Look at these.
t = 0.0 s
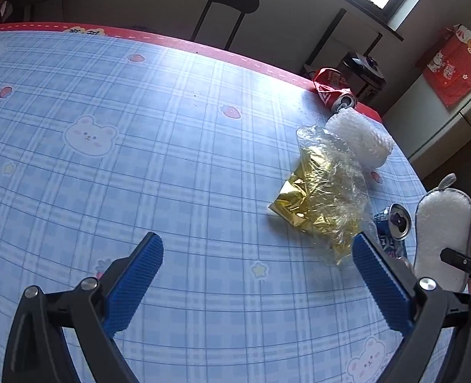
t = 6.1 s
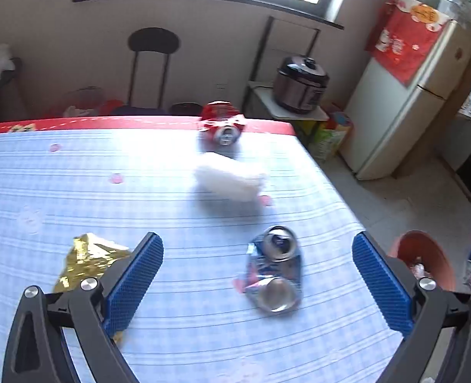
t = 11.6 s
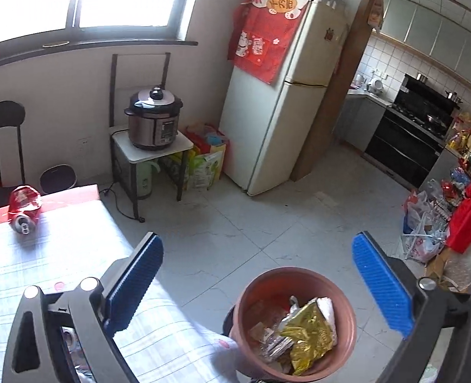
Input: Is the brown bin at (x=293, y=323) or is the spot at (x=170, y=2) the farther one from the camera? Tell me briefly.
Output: The spot at (x=170, y=2) is the more distant one.
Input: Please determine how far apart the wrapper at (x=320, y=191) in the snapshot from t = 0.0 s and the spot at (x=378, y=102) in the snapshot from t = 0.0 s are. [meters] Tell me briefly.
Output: About 1.811 m, straight-line.
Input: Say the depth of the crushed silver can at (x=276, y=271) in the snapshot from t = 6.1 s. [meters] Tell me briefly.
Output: 0.334 m, roughly.
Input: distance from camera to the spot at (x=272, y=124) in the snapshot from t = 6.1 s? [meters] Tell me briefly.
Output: 0.570 m from the camera.
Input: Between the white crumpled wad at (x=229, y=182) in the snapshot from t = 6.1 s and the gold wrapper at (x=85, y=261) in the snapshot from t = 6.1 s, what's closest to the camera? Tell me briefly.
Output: That would be the gold wrapper.
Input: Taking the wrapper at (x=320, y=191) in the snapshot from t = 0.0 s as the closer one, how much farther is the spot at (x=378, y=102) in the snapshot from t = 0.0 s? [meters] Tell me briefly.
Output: Around 1.297 m deeper.
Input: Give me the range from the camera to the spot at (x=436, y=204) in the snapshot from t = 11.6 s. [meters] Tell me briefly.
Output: It's roughly 1.843 m from the lens.
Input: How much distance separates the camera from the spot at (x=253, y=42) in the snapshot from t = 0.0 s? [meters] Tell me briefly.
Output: Roughly 1.112 m.
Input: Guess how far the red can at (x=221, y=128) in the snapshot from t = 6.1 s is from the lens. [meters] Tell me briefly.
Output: Estimated at 0.449 m.
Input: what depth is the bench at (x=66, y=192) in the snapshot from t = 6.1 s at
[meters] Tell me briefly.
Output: Somewhere near 0.341 m.
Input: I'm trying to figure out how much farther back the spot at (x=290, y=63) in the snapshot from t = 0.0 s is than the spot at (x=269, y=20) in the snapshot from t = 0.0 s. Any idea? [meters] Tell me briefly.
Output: The spot at (x=290, y=63) in the snapshot from t = 0.0 s is farther by 0.267 m.
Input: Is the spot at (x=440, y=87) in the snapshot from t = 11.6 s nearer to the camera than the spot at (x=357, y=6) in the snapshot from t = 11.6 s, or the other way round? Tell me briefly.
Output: Should be the spot at (x=357, y=6) in the snapshot from t = 11.6 s.
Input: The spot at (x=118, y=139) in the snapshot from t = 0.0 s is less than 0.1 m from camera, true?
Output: No
